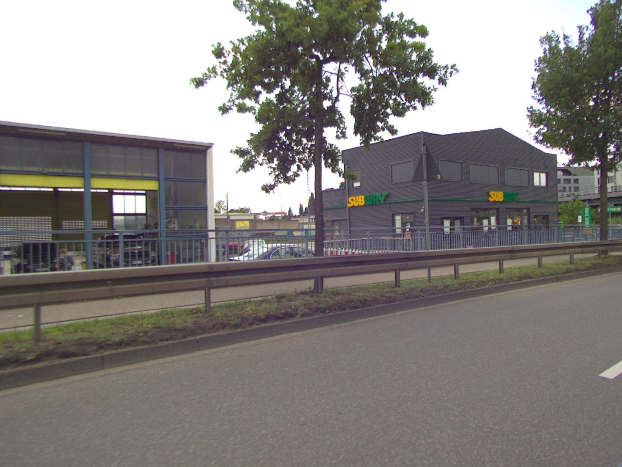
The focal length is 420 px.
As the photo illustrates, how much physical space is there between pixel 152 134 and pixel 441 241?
535 inches

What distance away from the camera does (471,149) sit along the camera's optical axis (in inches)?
1084

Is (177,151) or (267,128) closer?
(267,128)

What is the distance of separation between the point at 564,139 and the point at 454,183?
13058 millimetres

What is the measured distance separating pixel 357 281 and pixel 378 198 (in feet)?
61.3

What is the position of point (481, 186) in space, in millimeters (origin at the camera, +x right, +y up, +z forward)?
(11646, 3063, 28169)

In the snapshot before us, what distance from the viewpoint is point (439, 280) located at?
29.0 feet

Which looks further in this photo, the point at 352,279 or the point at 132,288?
the point at 352,279

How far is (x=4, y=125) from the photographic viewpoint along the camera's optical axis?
15974 millimetres

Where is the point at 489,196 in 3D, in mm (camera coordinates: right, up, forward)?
(12487, 2493, 28848)

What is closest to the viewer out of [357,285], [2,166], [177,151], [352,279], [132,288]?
[132,288]

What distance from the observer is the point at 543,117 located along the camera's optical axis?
1539cm

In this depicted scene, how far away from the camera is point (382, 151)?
27482mm

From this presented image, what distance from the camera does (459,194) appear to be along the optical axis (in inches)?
1059

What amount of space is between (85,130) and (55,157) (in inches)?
64.1

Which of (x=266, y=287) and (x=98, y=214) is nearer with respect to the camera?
(x=266, y=287)

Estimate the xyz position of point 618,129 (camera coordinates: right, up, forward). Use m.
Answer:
(9.45, 3.07, 12.56)

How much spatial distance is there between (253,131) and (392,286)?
4.05 meters

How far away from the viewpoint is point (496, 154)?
29.4 m

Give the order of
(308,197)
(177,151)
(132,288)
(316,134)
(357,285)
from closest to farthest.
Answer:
(132,288)
(316,134)
(357,285)
(177,151)
(308,197)

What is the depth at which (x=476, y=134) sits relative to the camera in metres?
28.0

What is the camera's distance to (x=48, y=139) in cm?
1736

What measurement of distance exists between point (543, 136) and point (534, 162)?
19.1 metres
